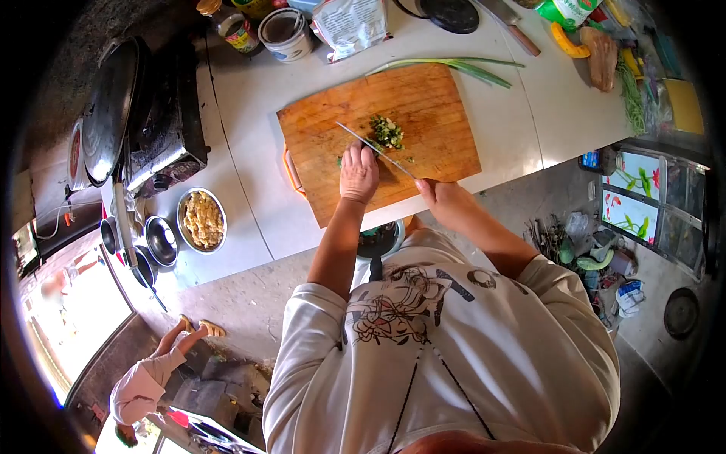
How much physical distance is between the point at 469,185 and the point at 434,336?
0.423 metres

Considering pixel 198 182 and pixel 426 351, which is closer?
pixel 426 351

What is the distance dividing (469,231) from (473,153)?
251mm

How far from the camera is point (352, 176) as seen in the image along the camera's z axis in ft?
1.462

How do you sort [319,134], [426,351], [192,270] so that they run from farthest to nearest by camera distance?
[192,270] → [319,134] → [426,351]

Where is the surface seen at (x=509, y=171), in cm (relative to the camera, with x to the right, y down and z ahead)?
(37.5, -13.3, 51.9)

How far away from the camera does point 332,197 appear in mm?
493

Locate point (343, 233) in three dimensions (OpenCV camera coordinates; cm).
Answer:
(-4.1, 2.0, 39.9)

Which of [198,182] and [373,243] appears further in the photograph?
[373,243]

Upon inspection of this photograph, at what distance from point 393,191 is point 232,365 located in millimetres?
2293

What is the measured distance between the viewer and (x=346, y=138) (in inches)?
18.02

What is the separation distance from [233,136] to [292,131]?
0.160 meters

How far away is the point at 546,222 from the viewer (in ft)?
4.429

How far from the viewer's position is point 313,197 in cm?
49.1

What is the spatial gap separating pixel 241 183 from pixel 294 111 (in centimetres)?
21.1

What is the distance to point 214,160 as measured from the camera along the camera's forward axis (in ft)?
1.510

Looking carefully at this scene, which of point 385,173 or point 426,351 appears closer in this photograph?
point 426,351

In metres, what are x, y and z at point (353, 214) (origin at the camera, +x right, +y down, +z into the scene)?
(-0.026, -0.014, 0.428)

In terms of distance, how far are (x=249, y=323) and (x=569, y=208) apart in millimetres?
2668

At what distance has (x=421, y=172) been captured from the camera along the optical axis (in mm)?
481

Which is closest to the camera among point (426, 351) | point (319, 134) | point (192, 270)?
point (426, 351)

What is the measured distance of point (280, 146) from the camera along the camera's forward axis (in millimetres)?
471

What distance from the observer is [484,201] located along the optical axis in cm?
133.4
